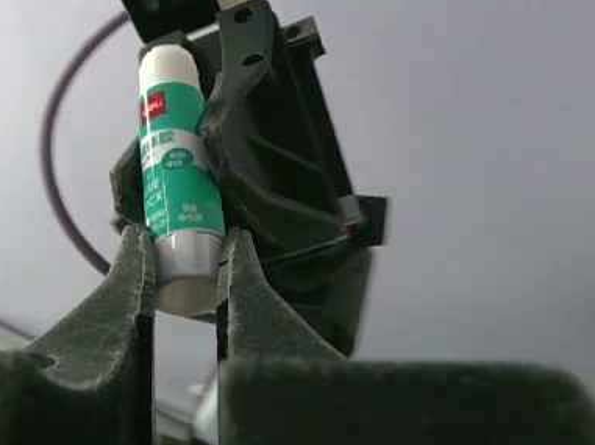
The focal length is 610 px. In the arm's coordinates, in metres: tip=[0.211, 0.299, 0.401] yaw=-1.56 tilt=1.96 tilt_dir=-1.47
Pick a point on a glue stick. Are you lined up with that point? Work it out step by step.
Glue stick: pixel (181, 195)
Spot straight below the gripper: (206, 246)
Error right in the picture: about 0.010 m, ignoring height (the point only appears left of the landing spot because of the viewpoint)
Error up in the picture: about -0.003 m
Picture right, in the arm's axes = (cos(yaw), sin(yaw)) = (cos(-1.56), sin(-1.56)) = (0.011, -1.000)
Picture up, in the arm's axes = (-sin(yaw), cos(yaw)) = (1.000, 0.011)
Move = error right * picture right + error up * picture up = 0.010 * (0.011, -1.000) + (-0.003) * (1.000, 0.011) = (-0.003, -0.010) m
Goal = tip + move = (0.211, 0.299) + (-0.003, -0.010) = (0.208, 0.289) m
Distance to move = sqrt((-0.003)^2 + (-0.010)^2) = 0.010 m
Lined up (within 0.02 m)? 0.010 < 0.02, so yes
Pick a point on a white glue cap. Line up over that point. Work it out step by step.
White glue cap: pixel (167, 63)
Spot straight below the gripper: (206, 246)
Error right in the picture: about 0.065 m, ignoring height (the point only appears left of the landing spot because of the viewpoint)
Error up in the picture: about 0.014 m
Picture right, in the arm's axes = (cos(yaw), sin(yaw)) = (cos(-1.56), sin(-1.56)) = (0.011, -1.000)
Picture up, in the arm's axes = (-sin(yaw), cos(yaw)) = (1.000, 0.011)
Move = error right * picture right + error up * picture up = 0.065 * (0.011, -1.000) + 0.014 * (1.000, 0.011) = (0.015, -0.065) m
Goal = tip + move = (0.211, 0.299) + (0.015, -0.065) = (0.226, 0.234) m
Distance to move = sqrt(0.015^2 + (-0.065)^2) = 0.067 m
Lined up before the move (within 0.02 m)? 0.067 >= 0.02, so no
